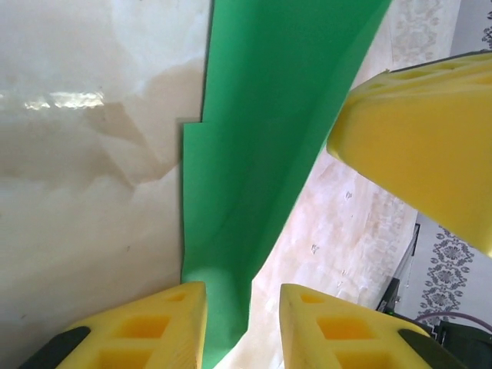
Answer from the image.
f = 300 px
* **claw tip to the green paper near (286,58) distance:** 71 mm.
